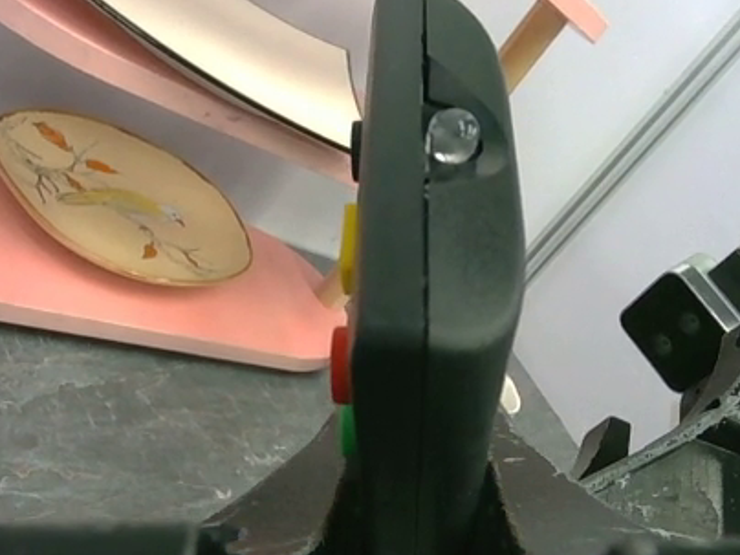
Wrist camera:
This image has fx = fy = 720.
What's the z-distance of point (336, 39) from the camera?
27.2 inches.
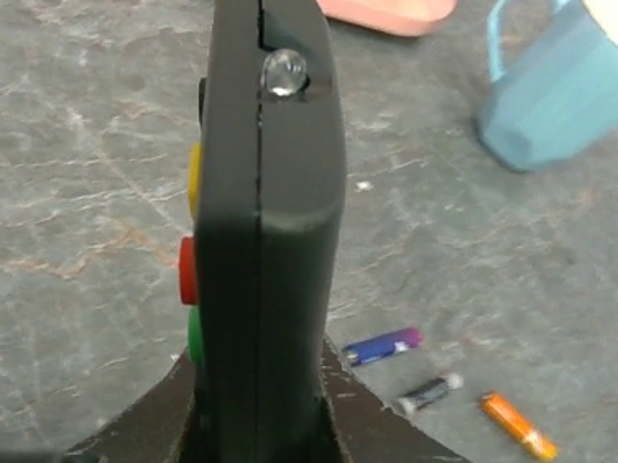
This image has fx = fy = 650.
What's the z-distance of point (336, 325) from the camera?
11.8 inches.
